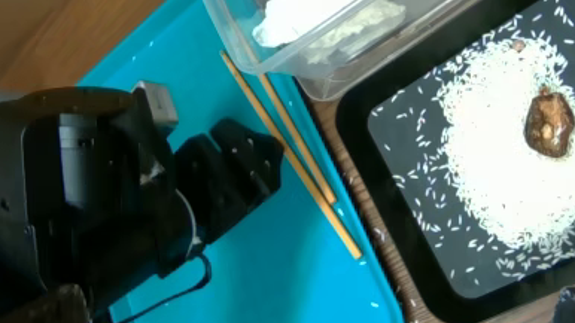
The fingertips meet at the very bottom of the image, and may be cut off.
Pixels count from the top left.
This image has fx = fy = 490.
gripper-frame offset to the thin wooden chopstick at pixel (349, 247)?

2.4 cm right, 17.7 cm down, 24.9 cm forward

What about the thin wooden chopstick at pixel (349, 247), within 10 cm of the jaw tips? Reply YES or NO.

NO

